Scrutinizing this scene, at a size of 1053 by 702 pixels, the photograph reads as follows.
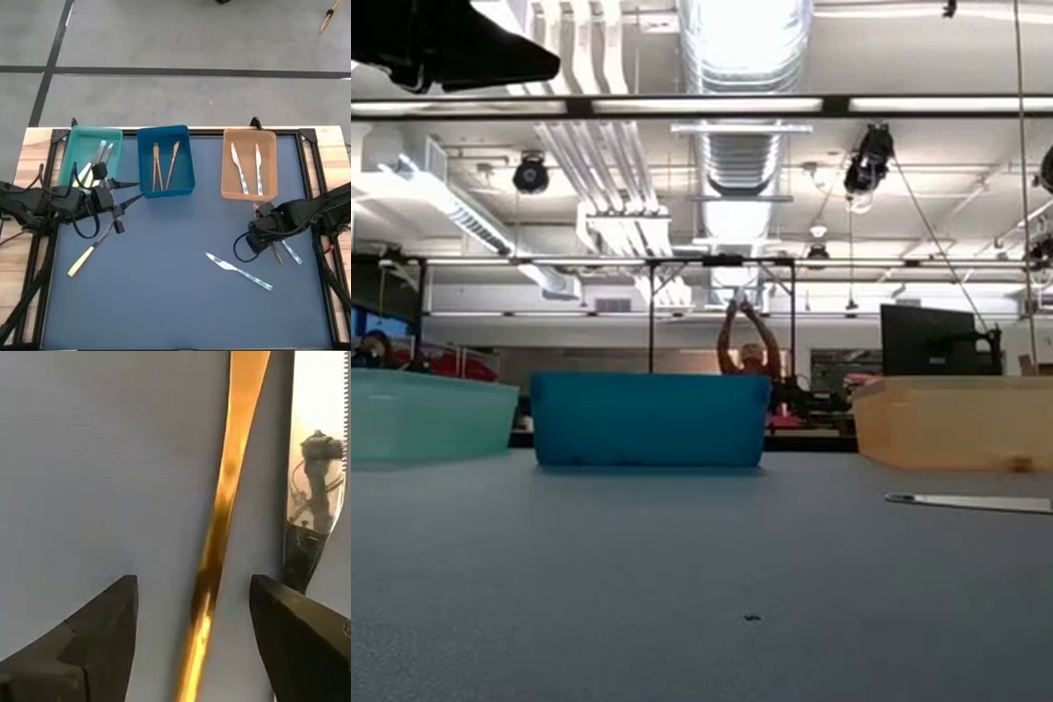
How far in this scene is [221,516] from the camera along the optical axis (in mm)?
103

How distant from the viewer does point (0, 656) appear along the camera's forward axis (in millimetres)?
118

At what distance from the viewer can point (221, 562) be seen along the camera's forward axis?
10.6 centimetres

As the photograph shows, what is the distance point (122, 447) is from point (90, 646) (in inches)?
2.27

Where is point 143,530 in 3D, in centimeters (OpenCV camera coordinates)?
(-0.9, 0.1, 10.7)

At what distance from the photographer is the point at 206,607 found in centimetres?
10.9

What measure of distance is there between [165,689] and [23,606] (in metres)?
0.05

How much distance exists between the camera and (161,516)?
0.11 metres

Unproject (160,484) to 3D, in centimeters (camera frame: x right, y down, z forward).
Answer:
(-0.4, -1.2, 10.4)

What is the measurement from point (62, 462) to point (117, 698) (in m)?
0.06

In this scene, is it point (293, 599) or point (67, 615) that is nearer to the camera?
point (293, 599)

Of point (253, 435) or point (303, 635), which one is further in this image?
point (253, 435)

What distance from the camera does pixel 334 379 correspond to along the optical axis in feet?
0.31

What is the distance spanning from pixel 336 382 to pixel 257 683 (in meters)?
0.09

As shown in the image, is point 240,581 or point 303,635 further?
point 240,581

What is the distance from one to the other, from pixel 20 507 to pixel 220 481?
0.192 feet

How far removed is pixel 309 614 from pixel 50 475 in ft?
0.25

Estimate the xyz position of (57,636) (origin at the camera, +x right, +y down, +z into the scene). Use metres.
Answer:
(-0.022, 0.021, 0.067)

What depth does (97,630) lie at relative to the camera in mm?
69

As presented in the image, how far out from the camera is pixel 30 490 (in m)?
0.10

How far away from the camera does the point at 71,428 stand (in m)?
0.10
